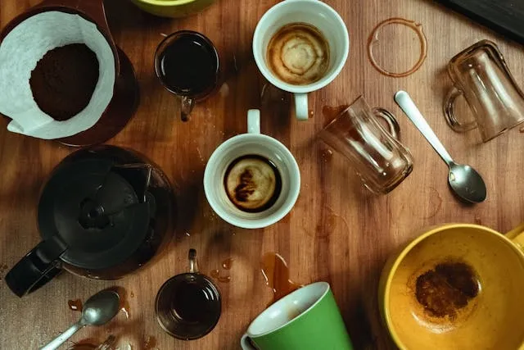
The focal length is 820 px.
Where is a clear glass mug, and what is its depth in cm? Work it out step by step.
Pixel: (370, 146)
Endpoints: (342, 111), (399, 183)
Size in the image = sqrt((399 - 342)^2 + (183 - 111)^2) = 92 px
True size: about 8.7 cm
Distance = focal length * true size / size in the image = 820 * 8.7 / 92 = 77.5 cm
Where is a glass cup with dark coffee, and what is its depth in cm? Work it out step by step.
Pixel: (187, 68)
Endpoints: (181, 30), (187, 119)
Size in the image = sqrt((187 - 181)^2 + (119 - 30)^2) = 89 px
True size: about 8.3 cm
Distance = focal length * true size / size in the image = 820 * 8.3 / 89 = 76.5 cm
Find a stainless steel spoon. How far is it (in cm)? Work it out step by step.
Pixel: (457, 171)
Endpoints: (397, 92), (481, 201)
Size in the image = sqrt((481 - 397)^2 + (201 - 92)^2) = 138 px
True size: about 12.9 cm
Distance = focal length * true size / size in the image = 820 * 12.9 / 138 = 76.7 cm
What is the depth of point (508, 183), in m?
0.774
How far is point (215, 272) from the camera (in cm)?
77.1
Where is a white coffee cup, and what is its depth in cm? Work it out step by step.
Pixel: (246, 149)
Endpoints: (247, 228), (256, 109)
Size in the image = sqrt((256 - 247)^2 + (228 - 109)^2) = 119 px
True size: about 10.8 cm
Distance = focal length * true size / size in the image = 820 * 10.8 / 119 = 74.4 cm
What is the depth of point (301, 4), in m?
0.741
